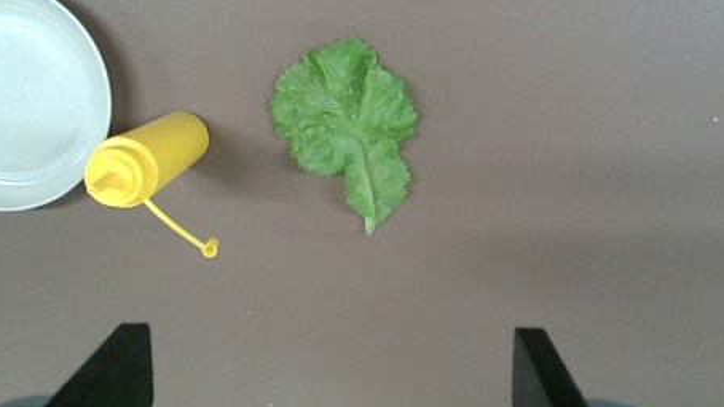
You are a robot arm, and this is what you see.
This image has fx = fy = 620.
Input: If the arm slides the lettuce leaf to the right in the image, does that move it away from or toward the yellow squeeze bottle near (x=139, y=162)?
Output: Away from
Input: If a robot used the lettuce leaf's position as its estimate of where the yellow squeeze bottle near (x=139, y=162) is, which way would that estimate be off in the image, left or right?
Output: Right
